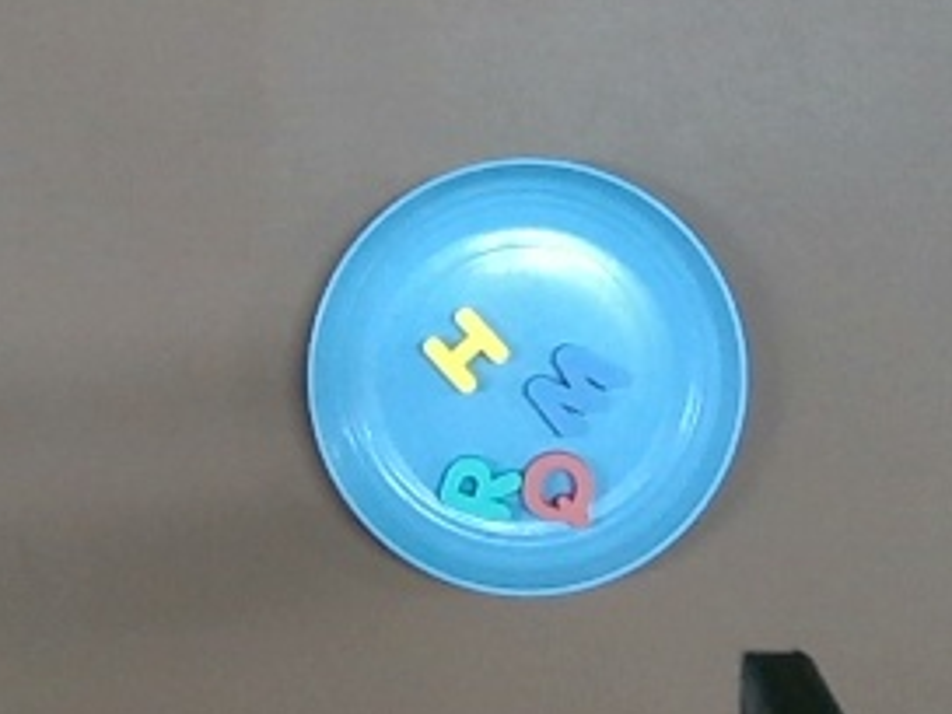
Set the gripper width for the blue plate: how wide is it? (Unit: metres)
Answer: 0.196
